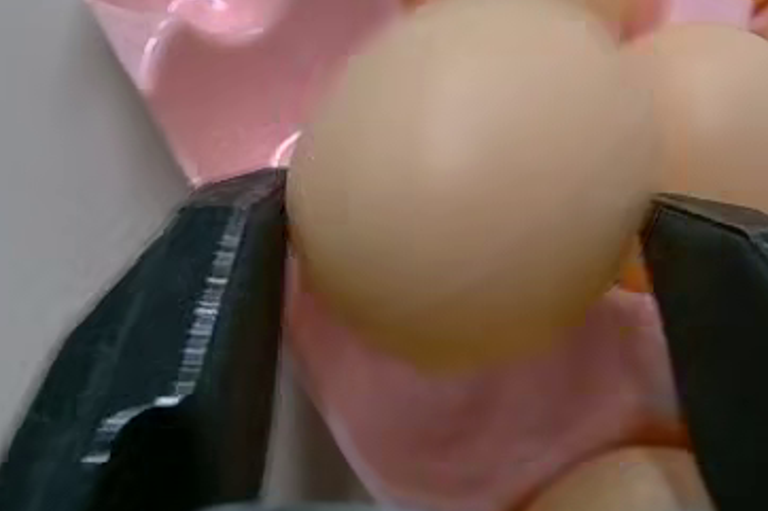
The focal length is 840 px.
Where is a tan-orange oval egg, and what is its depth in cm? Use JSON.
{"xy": [469, 177], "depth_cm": 8.4}
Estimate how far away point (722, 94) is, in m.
0.122
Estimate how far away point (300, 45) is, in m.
0.154
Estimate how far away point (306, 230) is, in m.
0.092
